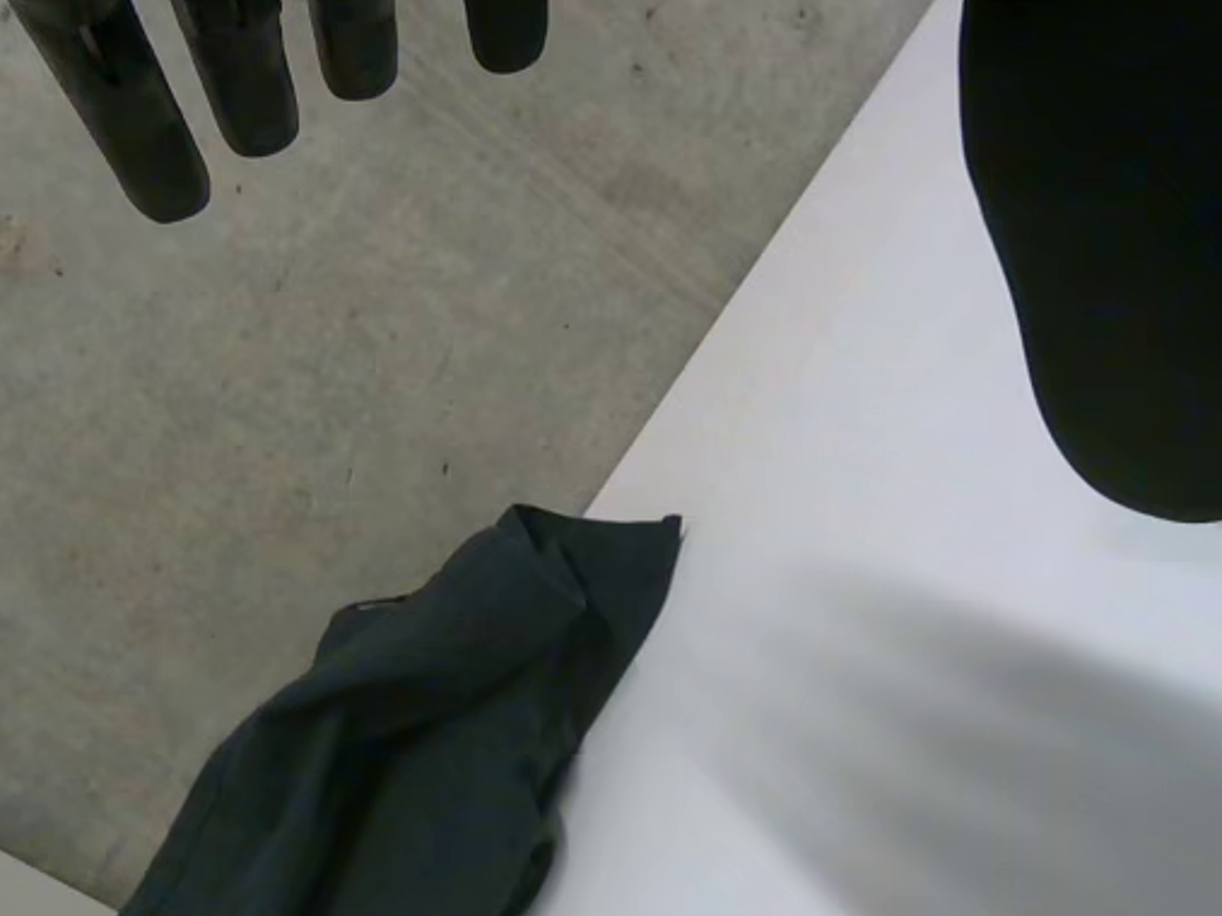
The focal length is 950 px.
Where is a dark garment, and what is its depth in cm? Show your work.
Position in the image: (362, 842)
Edge pixels: (282, 692), (551, 857)
Size in pixels = √((551 - 282)² + (857 - 692)²) = 316 px
True size ≈ 13.4 cm
Distance from the camera = focal length · true size / size in pixels = 950 · 13.4 / 316 = 40.3 cm
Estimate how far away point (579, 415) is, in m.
0.674
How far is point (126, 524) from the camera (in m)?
0.610
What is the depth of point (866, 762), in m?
0.292
